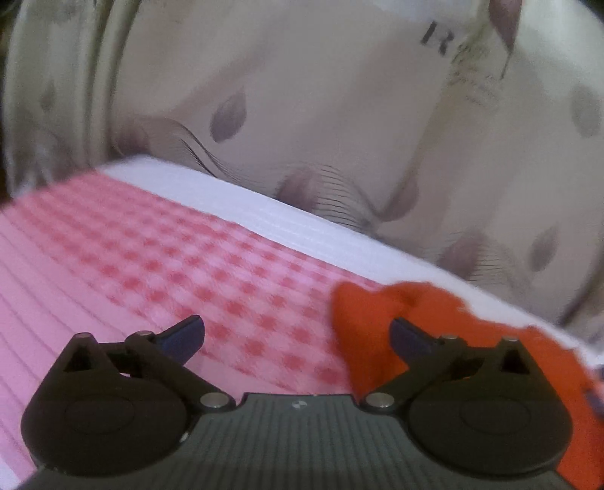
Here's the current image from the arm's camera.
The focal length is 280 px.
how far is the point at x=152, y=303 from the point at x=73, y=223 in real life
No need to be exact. 15 centimetres
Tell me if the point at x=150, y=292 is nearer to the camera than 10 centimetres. No
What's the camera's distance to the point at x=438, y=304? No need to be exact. 24 centimetres
